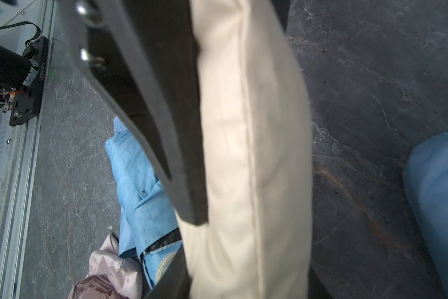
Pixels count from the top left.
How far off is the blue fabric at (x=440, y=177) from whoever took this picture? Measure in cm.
11 centimetres.
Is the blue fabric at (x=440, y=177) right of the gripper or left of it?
Right.
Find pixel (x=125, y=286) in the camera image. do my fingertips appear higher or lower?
Higher.
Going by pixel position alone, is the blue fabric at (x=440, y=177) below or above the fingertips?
Above.
